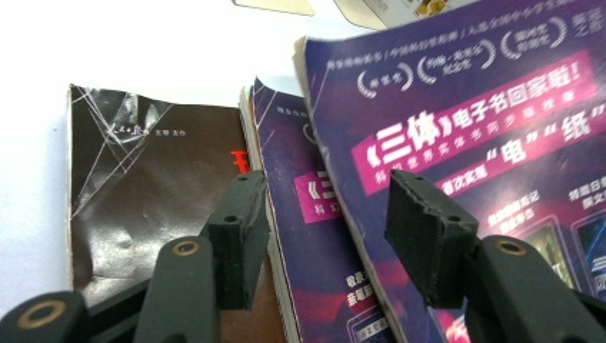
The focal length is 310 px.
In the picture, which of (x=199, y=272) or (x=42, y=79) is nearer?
(x=199, y=272)

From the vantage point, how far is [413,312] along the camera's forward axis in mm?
143

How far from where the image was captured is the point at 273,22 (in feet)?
0.838

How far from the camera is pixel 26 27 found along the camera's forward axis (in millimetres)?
154

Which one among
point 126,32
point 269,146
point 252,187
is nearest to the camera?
point 252,187

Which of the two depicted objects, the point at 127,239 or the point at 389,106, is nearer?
the point at 127,239

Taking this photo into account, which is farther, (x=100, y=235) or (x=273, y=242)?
(x=273, y=242)

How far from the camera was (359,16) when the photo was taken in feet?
1.094

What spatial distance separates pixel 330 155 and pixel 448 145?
6.5cm

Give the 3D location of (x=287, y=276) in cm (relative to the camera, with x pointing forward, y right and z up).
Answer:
(13.4, -0.6, -4.5)

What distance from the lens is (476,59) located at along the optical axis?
0.172 meters

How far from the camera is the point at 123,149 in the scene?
13.1 cm

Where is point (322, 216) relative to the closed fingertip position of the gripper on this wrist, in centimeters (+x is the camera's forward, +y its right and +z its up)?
(4.5, 0.0, -1.5)

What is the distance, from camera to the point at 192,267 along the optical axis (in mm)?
63

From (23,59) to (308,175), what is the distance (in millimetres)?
146

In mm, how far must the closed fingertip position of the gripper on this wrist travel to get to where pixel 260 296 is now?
53

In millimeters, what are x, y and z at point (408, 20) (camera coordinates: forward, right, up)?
(330, 113, 162)

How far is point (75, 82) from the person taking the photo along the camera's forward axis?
0.488ft

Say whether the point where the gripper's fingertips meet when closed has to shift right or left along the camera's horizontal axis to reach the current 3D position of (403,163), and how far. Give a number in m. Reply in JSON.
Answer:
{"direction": "right", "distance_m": 0.045}

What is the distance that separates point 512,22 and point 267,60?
151 millimetres

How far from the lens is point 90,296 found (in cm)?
10.0

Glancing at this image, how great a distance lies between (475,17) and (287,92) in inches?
4.65

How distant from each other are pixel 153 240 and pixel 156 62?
4.33 inches

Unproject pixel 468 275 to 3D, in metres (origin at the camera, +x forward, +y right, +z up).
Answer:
(0.065, 0.035, -0.022)

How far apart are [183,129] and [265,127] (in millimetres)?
40

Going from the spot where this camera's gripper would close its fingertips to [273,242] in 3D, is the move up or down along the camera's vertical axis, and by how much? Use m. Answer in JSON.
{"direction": "down", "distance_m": 0.025}

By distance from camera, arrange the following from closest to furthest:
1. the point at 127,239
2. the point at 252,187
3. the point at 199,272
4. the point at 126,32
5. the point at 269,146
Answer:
the point at 199,272, the point at 252,187, the point at 127,239, the point at 269,146, the point at 126,32
